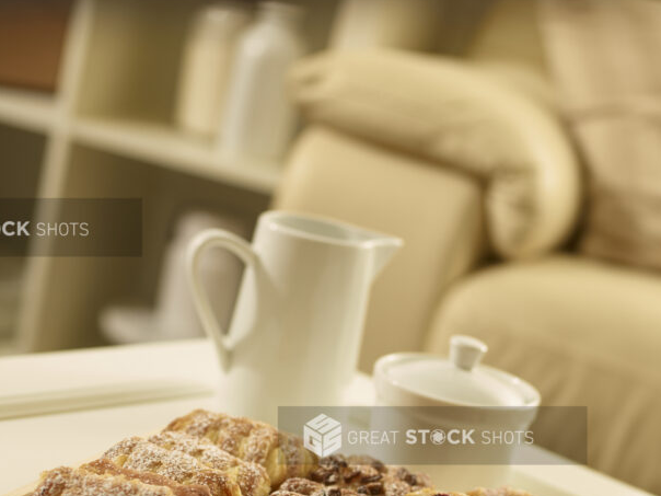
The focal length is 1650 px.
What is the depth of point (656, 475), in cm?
160.2
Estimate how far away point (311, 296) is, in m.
1.102
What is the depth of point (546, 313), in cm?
163.5
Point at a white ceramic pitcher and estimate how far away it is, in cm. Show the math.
Location: (291, 311)
Opposite edges: (250, 414), (328, 220)
Size in the image = √((328 - 250)² + (414 - 220)²) = 209 px
Actual size ≈ 14.1 cm
Distance from the camera = focal length × actual size / size in the image = 1650 × 14.1 / 209 = 111.3 cm
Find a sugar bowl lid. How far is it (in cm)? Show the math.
Location: (451, 379)
Opposite edges: (374, 371), (536, 390)
Size in the image = √((536 - 374)² + (390 - 371)²) = 163 px
Actual size ≈ 10.5 cm
Distance from the camera = focal length × actual size / size in the image = 1650 × 10.5 / 163 = 106.3 cm
